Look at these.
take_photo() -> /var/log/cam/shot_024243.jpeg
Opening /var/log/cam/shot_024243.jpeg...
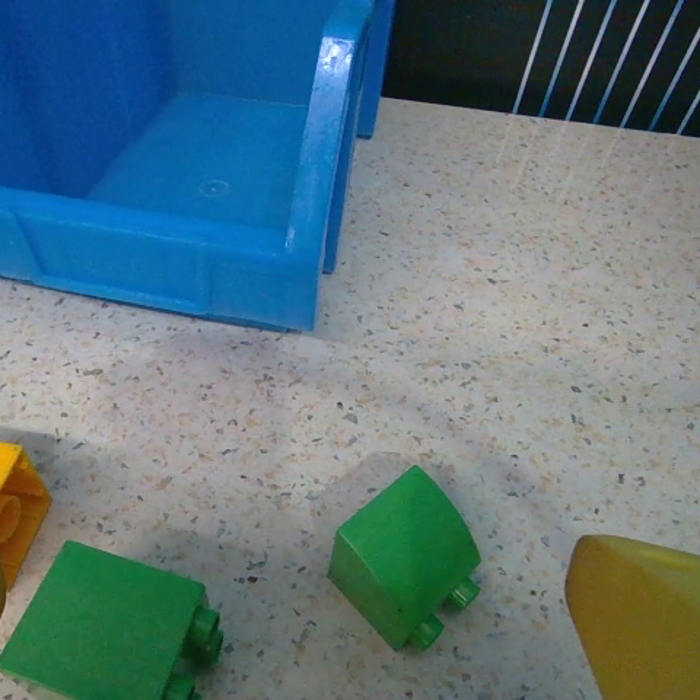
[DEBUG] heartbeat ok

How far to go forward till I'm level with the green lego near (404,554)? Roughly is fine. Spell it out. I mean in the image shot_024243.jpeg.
Four centimetres
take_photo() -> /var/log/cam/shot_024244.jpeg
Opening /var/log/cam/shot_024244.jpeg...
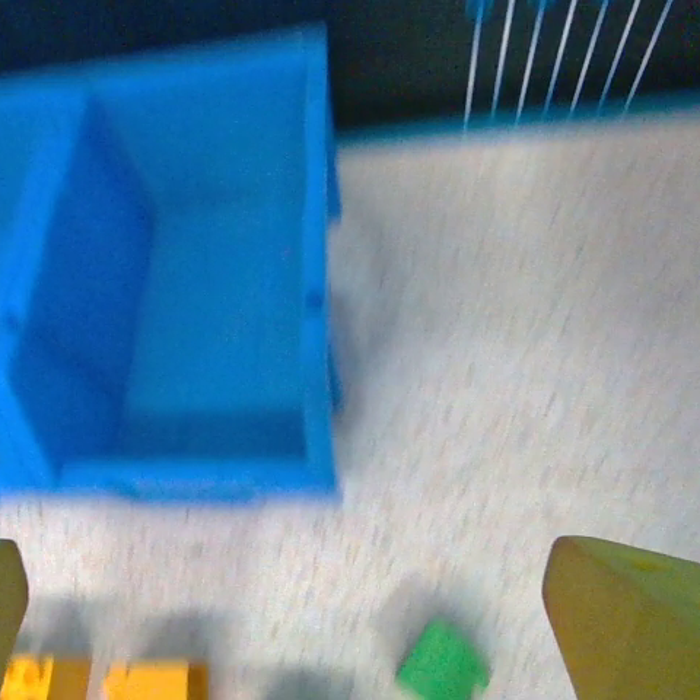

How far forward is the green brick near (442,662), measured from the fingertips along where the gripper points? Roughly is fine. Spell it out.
Nine centimetres
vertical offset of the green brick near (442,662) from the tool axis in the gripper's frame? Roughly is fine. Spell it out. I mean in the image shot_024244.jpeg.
Down: fifteen centimetres
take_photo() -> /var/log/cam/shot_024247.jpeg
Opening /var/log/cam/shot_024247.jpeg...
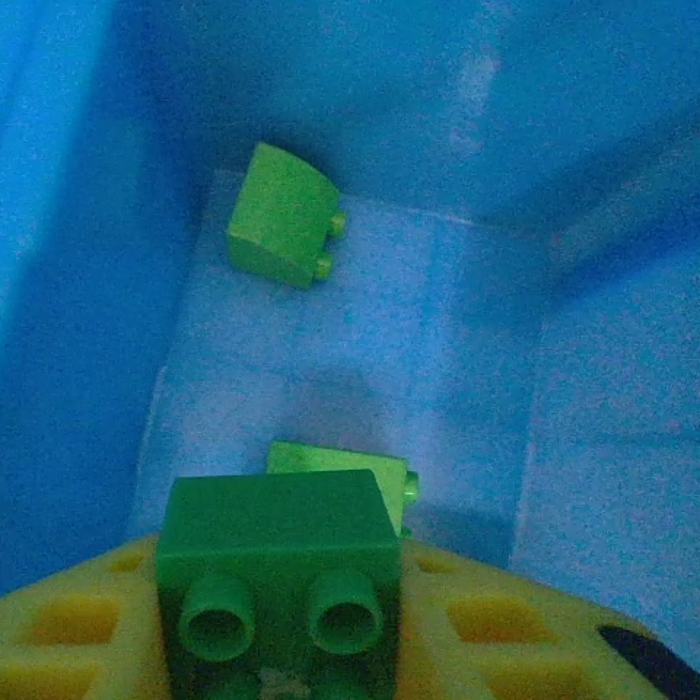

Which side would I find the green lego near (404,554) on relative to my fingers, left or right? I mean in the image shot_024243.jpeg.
Right
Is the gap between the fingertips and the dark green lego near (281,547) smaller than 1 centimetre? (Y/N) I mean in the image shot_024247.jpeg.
N
